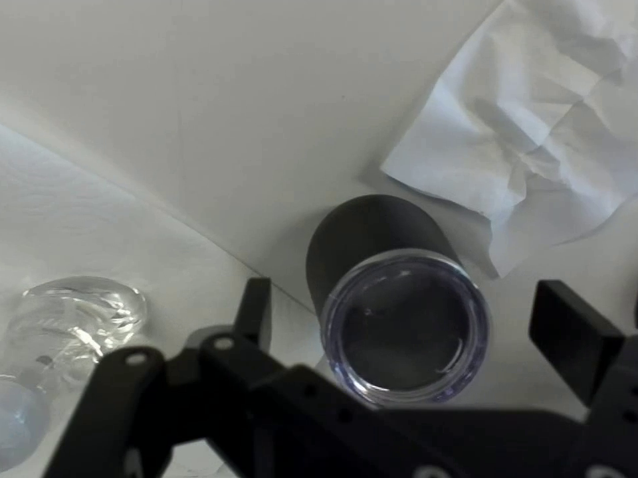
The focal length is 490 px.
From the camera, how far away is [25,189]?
0.301m

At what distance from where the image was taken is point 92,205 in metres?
0.311

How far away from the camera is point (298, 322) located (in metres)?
0.365

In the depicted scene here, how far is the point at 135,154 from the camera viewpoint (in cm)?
30.8

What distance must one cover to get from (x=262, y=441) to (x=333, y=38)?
25.5 cm

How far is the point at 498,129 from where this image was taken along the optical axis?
1.036ft

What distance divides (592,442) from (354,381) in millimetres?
167

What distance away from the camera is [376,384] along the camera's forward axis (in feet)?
0.791

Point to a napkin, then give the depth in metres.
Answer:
[45,219], 0.312 metres

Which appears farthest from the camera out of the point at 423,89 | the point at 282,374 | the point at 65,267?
the point at 65,267

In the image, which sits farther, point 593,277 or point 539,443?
point 593,277

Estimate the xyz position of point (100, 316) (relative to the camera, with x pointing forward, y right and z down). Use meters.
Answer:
(0.313, -0.142, 0.050)

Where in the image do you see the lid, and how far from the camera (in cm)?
(404, 325), 24.6 cm

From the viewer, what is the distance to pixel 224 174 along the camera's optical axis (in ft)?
1.042

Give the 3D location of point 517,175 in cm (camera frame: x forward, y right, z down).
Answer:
(32.5, 13.0, -4.2)

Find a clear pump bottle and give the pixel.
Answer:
(39,372)

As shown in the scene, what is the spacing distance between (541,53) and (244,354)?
0.928 feet

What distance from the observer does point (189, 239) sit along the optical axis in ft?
1.081

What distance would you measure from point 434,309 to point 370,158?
4.75 inches

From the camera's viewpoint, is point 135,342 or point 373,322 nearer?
point 373,322
